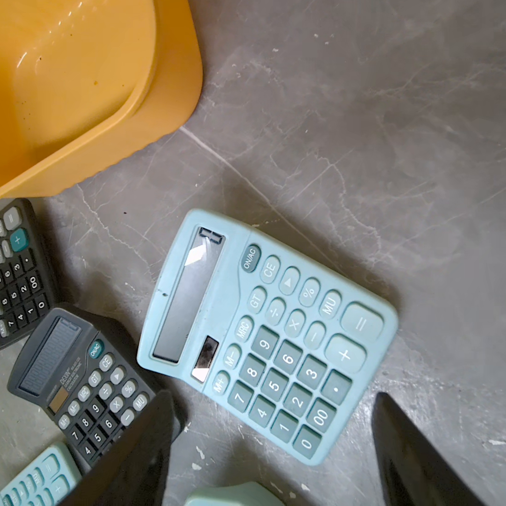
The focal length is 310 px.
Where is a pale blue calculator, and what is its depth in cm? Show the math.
Location: (274, 336)
Endpoints: (159, 276), (363, 392)
Size in pixels = sqrt((363 - 159)**2 + (392 - 276)**2) = 235 px
Real size ~ 14.8 cm
Depth = focal length * real size / size in pixels = 310 * 14.8 / 235 = 19.5 cm
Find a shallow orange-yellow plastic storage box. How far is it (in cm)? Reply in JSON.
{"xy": [66, 67], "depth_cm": 29.9}
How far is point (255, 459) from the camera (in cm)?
24.1
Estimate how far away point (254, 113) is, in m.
0.228
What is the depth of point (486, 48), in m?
0.171
